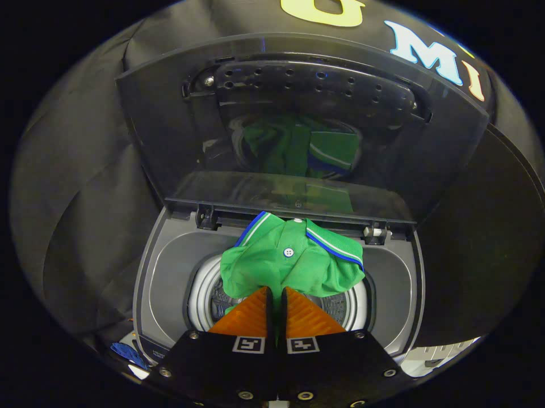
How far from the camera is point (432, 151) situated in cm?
12.8

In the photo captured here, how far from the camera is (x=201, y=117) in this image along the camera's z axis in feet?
0.458

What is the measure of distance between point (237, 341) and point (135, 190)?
61.5 cm

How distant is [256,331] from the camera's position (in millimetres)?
75

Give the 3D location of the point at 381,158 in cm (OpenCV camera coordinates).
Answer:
(10.8, -5.4, 15.7)

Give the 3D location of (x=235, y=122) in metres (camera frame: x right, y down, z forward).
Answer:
(-0.033, -0.082, 0.145)

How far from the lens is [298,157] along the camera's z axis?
176 mm

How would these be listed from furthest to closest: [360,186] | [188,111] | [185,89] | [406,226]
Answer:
[406,226], [360,186], [188,111], [185,89]

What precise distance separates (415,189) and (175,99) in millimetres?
281

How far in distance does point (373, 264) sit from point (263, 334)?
221mm

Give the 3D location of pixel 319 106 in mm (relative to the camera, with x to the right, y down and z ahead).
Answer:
(35, -89, 124)

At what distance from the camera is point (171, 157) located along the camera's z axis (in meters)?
0.183

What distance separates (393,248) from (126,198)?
2.252ft

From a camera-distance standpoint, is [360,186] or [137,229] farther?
[137,229]

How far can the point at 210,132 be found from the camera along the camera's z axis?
0.155 metres

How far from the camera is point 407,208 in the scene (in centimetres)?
21.3

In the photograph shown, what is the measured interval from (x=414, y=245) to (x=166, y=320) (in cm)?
35.8

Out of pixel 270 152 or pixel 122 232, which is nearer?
pixel 270 152

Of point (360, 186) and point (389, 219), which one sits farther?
point (389, 219)

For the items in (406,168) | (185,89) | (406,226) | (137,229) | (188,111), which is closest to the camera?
(185,89)

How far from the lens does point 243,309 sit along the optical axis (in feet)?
0.326

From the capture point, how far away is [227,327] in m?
0.077

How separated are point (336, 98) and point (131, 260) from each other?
30.97 inches
